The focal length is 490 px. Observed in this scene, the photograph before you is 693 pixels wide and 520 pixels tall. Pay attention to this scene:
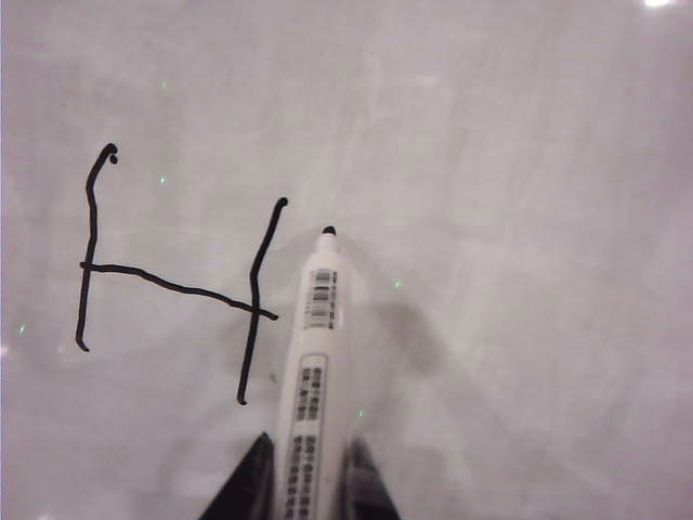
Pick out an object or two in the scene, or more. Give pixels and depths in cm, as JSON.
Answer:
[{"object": "uncapped marker", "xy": [313, 358], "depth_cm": 11.0}]

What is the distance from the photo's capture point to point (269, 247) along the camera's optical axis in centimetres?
17.8

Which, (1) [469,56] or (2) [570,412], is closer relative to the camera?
(1) [469,56]

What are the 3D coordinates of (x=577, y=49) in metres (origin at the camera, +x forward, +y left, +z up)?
(0.150, -0.068, 0.063)

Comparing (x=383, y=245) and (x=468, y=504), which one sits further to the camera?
(x=468, y=504)

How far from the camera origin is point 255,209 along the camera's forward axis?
0.573 feet

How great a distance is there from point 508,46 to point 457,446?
145mm

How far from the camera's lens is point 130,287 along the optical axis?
18.9 cm

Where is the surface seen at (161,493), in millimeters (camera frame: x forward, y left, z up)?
(217, 84, -103)

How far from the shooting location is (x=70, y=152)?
0.574 ft

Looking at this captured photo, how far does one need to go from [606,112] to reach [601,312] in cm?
6.7

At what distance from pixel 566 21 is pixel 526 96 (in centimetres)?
2.3

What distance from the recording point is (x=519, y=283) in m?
0.17

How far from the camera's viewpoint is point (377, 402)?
0.19 meters

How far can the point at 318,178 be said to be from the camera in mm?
169

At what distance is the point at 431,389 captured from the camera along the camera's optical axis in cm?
18.8

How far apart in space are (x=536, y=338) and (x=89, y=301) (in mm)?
169
